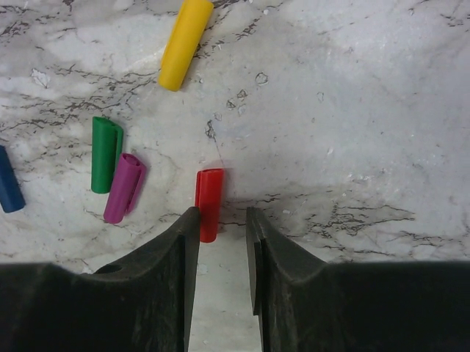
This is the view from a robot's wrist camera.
| the yellow cap at (193, 17) horizontal offset from tool tip | Left 1.1cm. |
| gripper lateral delta to the blue cap at (12, 201) | Left 13.1cm. |
| jaw tips to the yellow cap at (193, 17) forward along the tool axis | 5.1cm. |
| fingers to the blue cap at (12, 201) forward along the tool axis | 2.2cm. |
| forward reach from the gripper tips to the red cap at (209, 182) | 1.0cm. |
